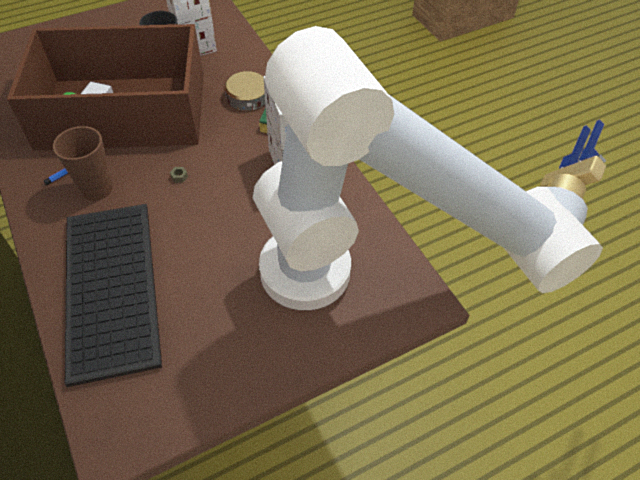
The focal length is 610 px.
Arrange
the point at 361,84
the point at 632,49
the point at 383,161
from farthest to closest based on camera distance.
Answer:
1. the point at 632,49
2. the point at 383,161
3. the point at 361,84

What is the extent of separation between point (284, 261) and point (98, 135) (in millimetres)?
378

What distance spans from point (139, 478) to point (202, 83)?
760mm

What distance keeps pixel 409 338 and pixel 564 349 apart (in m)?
1.040

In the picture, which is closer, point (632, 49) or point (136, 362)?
point (136, 362)

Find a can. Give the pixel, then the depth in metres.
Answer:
(245, 91), 1.162 metres

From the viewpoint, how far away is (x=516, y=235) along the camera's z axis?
83.0cm

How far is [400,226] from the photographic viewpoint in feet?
3.331

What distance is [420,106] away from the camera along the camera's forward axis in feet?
7.741

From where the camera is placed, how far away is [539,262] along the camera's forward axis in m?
0.851

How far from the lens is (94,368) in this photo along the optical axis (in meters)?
0.838

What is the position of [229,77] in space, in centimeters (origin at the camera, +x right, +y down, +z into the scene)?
(-18.5, -33.2, 124.1)

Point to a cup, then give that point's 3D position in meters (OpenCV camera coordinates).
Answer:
(86, 167), at (-0.372, -0.115, 0.966)

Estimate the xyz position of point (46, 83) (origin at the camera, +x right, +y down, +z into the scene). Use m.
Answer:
(-0.525, -0.301, 1.166)

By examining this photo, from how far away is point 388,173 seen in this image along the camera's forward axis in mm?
741

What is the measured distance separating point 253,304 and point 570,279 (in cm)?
47.7

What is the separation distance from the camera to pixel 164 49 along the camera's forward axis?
3.867 feet

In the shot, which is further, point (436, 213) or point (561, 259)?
point (436, 213)

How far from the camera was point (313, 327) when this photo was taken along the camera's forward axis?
89.9 cm
